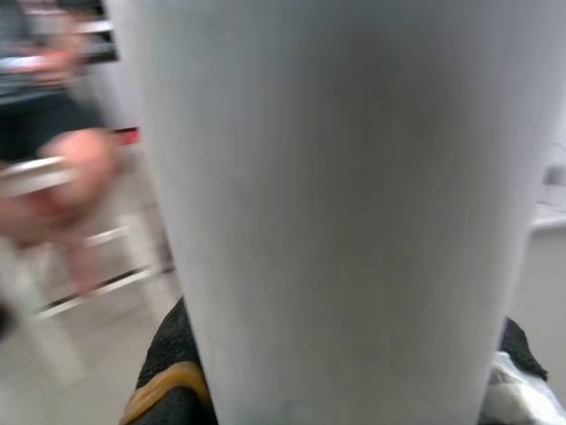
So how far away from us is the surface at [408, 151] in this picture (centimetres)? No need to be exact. 4 cm, roughly.
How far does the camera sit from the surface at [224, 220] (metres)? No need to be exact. 0.05 m or so.
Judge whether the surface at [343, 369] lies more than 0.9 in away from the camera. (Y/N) Y
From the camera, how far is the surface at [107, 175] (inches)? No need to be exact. About 34 in from the camera.
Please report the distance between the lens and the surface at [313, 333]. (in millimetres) 51 mm or so.
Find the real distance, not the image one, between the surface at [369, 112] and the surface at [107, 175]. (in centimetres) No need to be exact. Straight line: 93 cm.
